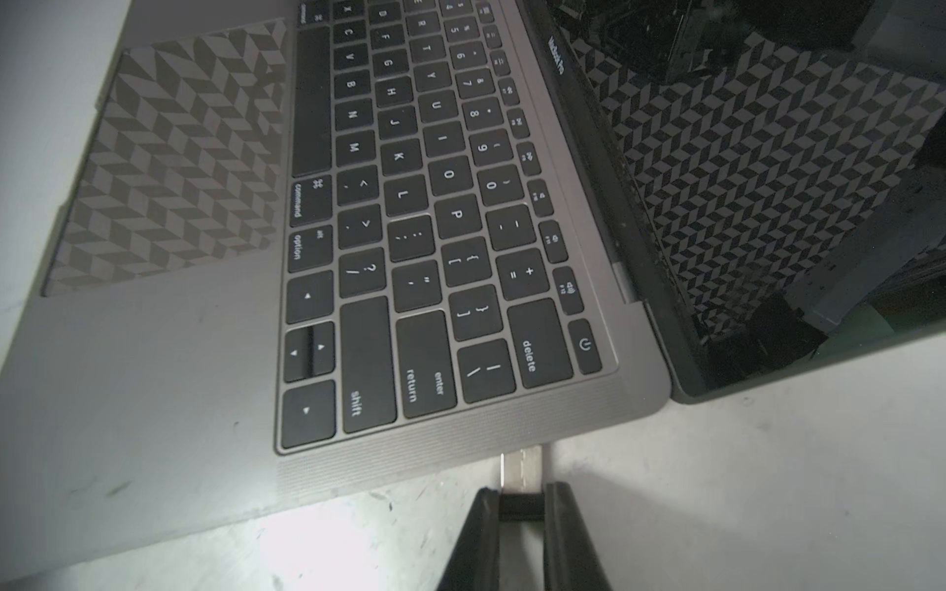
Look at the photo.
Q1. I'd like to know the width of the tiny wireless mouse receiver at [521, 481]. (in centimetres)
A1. 1.2 cm

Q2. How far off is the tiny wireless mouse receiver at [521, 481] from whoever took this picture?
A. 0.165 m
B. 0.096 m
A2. B

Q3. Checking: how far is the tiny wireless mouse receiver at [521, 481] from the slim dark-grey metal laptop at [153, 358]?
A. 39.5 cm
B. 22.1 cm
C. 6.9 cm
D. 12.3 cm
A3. D

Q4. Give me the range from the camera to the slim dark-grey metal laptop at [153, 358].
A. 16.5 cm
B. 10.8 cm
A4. B

